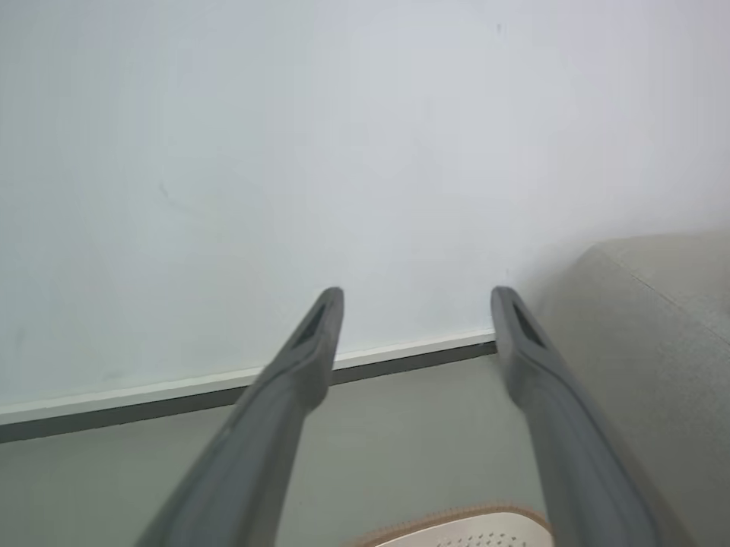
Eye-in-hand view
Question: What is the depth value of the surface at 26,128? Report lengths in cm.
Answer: 38.6 cm

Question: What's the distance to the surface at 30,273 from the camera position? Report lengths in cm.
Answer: 45.0 cm

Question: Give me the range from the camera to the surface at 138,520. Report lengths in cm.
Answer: 45.4 cm

